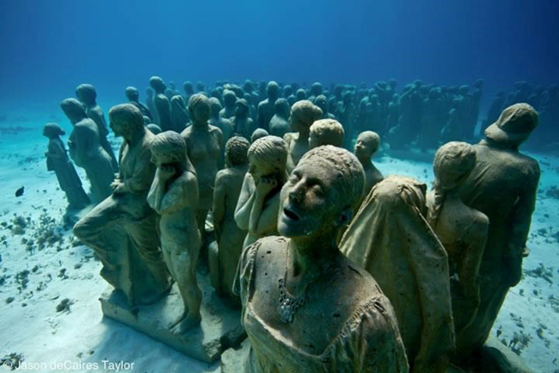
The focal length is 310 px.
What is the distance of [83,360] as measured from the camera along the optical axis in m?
4.89

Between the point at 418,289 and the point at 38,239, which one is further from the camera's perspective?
the point at 38,239

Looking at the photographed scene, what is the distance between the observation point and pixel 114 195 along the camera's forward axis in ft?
16.3

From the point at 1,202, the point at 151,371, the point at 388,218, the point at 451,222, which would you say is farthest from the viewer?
the point at 1,202

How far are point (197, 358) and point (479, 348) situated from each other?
153 inches

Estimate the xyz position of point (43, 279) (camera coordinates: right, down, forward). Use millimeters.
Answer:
(-5453, 2146, 7184)

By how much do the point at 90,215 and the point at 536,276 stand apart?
416 inches

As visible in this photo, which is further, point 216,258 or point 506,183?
point 216,258

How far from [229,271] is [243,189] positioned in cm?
173

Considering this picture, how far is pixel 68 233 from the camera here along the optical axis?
30.3 feet

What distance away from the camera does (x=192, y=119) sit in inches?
233

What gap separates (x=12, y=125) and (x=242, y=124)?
3369cm

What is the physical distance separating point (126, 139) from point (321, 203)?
4.13 meters

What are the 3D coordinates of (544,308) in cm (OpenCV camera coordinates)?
(597, 275, 699)

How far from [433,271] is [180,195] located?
3.01 m

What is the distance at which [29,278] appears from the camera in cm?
727

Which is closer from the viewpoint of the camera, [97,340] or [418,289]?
[418,289]

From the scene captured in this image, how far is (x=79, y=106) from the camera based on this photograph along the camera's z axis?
8.53 meters

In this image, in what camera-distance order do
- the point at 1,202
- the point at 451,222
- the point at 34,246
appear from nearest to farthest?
the point at 451,222
the point at 34,246
the point at 1,202

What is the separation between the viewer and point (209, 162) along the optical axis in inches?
232

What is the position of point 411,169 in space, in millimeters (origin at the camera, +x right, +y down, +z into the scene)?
(6580, -857, 15500)

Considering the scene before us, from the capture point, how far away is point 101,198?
31.8ft

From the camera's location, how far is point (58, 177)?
990 cm
